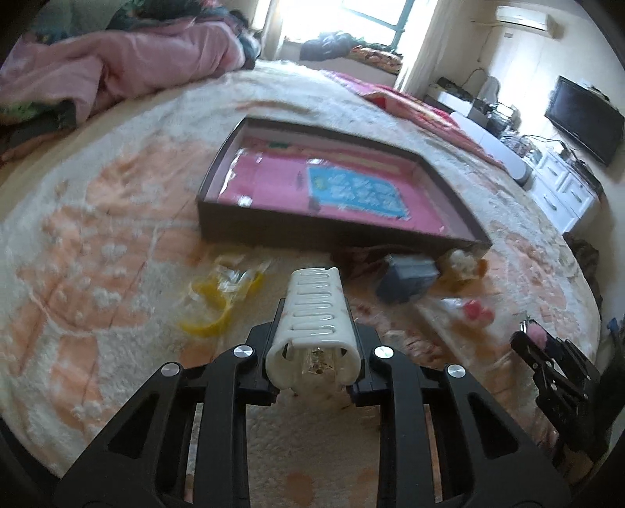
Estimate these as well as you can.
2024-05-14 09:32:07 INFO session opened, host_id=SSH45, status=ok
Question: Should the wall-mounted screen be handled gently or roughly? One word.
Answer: Gently

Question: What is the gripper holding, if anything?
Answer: A white slotted plastic object

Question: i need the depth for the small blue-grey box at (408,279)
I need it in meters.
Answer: 0.159 metres

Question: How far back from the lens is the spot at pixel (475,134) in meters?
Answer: 1.631 metres

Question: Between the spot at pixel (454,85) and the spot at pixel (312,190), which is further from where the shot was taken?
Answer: the spot at pixel (454,85)

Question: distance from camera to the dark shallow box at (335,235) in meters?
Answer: 0.183 metres

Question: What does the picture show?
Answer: A gripper's view of a bed with a patterned cover, holding a shallow dark box with a pink interior and several small items, in a bright bedroom.

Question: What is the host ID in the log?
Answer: SSH45

